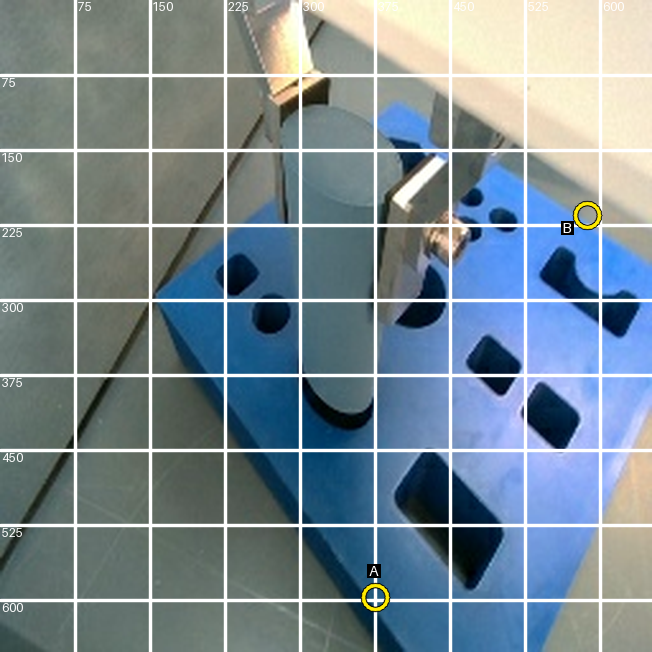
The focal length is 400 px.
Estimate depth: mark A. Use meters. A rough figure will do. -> 0.16
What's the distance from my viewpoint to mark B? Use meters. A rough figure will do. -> 0.34
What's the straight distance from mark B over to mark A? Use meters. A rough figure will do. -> 0.31
